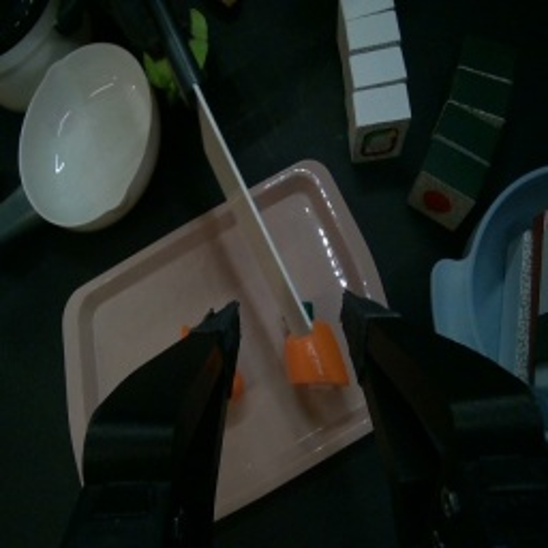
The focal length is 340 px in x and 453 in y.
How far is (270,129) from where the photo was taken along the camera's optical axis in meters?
0.276

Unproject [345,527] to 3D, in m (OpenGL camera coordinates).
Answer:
(0.044, -0.116, -0.204)

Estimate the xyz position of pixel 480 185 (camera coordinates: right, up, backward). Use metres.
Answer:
(0.129, 0.042, -0.208)

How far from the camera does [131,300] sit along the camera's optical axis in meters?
0.254

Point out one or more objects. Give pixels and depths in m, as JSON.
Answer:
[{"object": "pink tray", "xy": [153, 324], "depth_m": 0.248}, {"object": "white bowl", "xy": [88, 135], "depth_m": 0.281}]

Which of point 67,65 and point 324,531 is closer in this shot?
point 324,531

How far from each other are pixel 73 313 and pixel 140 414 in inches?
8.22

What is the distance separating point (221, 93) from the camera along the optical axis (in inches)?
11.48

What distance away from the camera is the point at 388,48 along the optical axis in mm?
235

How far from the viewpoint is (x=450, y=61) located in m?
0.273

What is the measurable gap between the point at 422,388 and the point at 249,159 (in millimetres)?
219

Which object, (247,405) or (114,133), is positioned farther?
(114,133)

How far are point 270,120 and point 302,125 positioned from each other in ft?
0.088

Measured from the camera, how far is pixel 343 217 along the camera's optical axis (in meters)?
0.243

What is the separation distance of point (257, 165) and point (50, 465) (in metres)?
0.222

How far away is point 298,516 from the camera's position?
20.9cm

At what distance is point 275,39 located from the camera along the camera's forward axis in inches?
11.76

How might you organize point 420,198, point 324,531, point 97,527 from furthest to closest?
1. point 420,198
2. point 324,531
3. point 97,527
